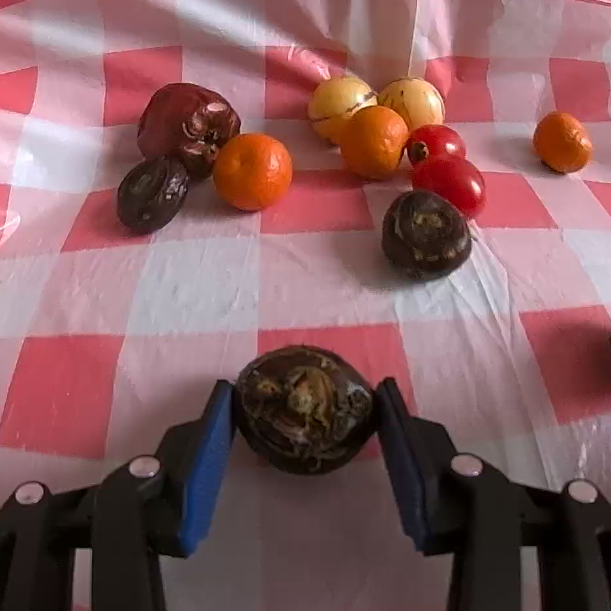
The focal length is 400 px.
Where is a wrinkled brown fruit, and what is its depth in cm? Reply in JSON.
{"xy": [305, 417], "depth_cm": 10.2}
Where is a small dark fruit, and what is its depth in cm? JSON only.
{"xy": [152, 192], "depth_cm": 18.0}
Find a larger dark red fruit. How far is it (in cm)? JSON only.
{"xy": [187, 126], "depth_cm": 18.9}
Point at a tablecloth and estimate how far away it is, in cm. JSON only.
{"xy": [47, 287], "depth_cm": 17.3}
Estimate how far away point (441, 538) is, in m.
0.063
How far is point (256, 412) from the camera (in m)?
0.106
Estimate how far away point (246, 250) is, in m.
0.186
